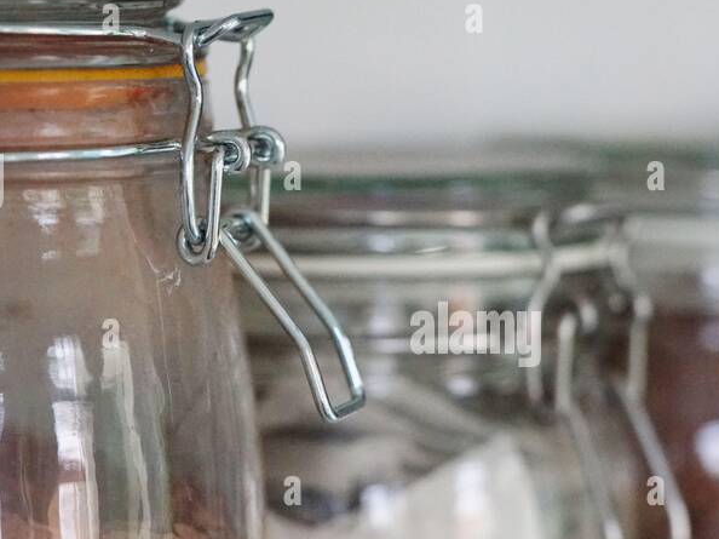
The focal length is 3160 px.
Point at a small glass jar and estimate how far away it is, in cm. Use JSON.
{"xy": [7, 374], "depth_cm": 62.5}
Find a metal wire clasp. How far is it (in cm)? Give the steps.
Location: (254, 217)
Edges: (188, 22), (327, 419)
Span in pixels = √((327 − 188)² + (419 − 22)²) = 421 px
Real span ≈ 8.7 cm
Distance = focal length × real span ÷ span in pixels = 3160 × 8.7 ÷ 421 = 65.3 cm
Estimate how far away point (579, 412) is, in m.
0.758
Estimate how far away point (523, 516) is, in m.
0.727
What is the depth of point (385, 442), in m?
0.719
